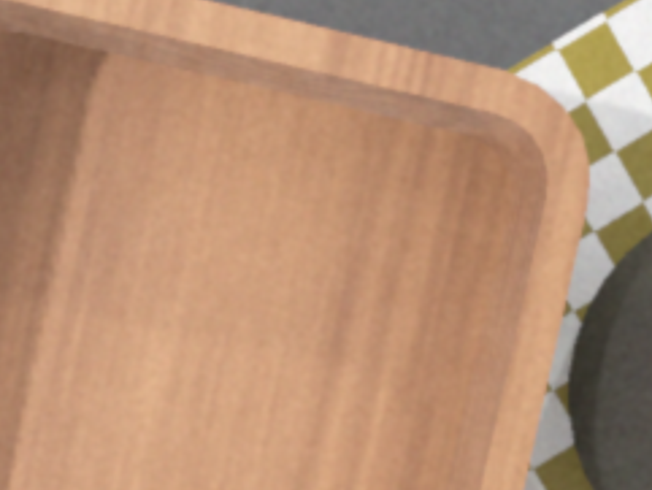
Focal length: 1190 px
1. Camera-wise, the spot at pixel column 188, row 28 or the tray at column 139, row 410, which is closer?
The spot at pixel column 188, row 28
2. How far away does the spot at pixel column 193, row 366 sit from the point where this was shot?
About 25.7 cm
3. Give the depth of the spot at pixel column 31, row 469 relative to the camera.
About 25.6 cm
